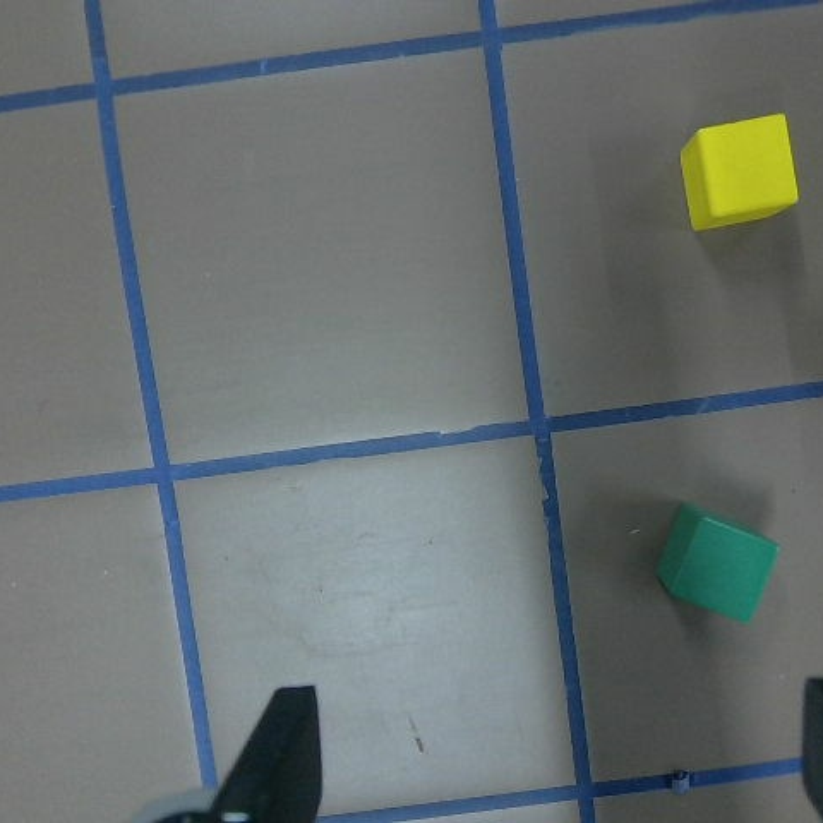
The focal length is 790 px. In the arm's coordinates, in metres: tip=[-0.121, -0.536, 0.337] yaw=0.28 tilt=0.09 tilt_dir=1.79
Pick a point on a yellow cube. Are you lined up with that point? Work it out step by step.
Yellow cube: pixel (738, 163)
Spot straight below the gripper: (514, 494)
Gap right in the image ≈ 0.126 m
Gap up in the image ≈ 0.189 m
Image right, in the arm's axes = (cos(yaw), sin(yaw)) = (cos(0.28), sin(0.28)) = (0.961, 0.276)
Image up, in the arm's axes = (-sin(yaw), cos(yaw)) = (-0.276, 0.961)
Move = gap right × image right + gap up × image up = 0.126 × (0.961, 0.276) + 0.189 × (-0.276, 0.961) = (0.069, 0.216) m
New position = tip + move = (-0.121, -0.536) + (0.069, 0.216) = (-0.052, -0.320) m
Length of the move = √(0.069² + 0.216²) = 0.227 m
Lined up (within 0.02 m)? 0.227 ≥ 0.02, so no
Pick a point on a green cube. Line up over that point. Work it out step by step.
Green cube: pixel (715, 564)
Spot straight below the gripper: (514, 494)
Gap right in the image ≈ 0.114 m
Gap up in the image ≈ -0.036 m
Image right, in the arm's axes = (cos(yaw), sin(yaw)) = (cos(0.28), sin(0.28)) = (0.961, 0.276)
Image up, in the arm's axes = (-sin(yaw), cos(yaw)) = (-0.276, 0.961)
Move = gap right × image right + gap up × image up = 0.114 × (0.961, 0.276) + (-0.036) × (-0.276, 0.961) = (0.119, -0.003) m
New position = tip + move = (-0.121, -0.536) + (0.119, -0.003) = (-0.002, -0.539) m
Length of the move = √(0.119² + (-0.003)²) = 0.119 m
Already lined up (within 0.02 m)? 0.119 ≥ 0.02, so no
